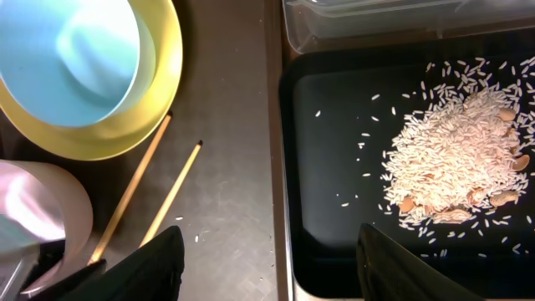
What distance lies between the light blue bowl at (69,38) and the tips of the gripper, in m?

0.268 m

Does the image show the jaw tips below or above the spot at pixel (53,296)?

Above

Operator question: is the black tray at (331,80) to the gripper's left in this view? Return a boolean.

False

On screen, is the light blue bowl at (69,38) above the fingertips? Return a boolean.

True

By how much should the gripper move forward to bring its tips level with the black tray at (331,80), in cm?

15.8 cm

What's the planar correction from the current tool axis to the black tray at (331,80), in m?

0.054 m right, 0.029 m up

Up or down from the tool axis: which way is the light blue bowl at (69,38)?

Up

